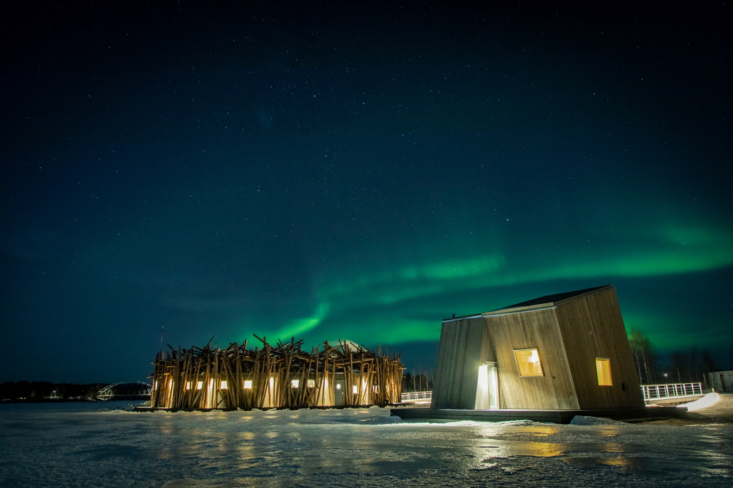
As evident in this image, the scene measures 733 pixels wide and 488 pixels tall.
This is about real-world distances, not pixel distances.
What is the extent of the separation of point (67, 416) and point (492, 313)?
25.1 m

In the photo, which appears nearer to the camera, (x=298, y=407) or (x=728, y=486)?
(x=728, y=486)

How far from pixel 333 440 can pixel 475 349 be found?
9588 mm

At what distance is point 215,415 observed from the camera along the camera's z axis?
960 inches

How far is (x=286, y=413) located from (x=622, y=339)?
55.1 ft

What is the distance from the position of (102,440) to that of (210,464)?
667 centimetres

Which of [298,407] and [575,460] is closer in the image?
[575,460]

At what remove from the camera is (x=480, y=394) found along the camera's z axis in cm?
1852

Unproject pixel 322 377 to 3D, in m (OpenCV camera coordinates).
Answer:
(-3.03, 9.27, 32.16)

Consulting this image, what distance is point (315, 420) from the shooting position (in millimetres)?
19594

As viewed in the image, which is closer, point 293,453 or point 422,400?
point 293,453

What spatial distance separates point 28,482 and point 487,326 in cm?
1620

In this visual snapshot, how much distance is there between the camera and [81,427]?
1755cm

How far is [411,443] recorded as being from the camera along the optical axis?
10.2 metres

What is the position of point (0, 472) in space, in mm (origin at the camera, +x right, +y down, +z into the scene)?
(-5732, 3589, 7270)

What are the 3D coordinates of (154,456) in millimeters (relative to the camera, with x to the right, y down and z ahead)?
(-4035, 4057, 8836)

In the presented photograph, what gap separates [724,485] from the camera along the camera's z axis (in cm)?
541

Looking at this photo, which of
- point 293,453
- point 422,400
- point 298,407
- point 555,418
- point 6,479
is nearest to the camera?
point 6,479

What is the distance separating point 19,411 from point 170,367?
18220 mm

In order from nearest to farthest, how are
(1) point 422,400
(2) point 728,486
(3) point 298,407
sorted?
1. (2) point 728,486
2. (3) point 298,407
3. (1) point 422,400

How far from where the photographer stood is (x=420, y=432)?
503 inches

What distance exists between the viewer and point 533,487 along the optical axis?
5445 mm

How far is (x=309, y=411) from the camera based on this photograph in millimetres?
27422
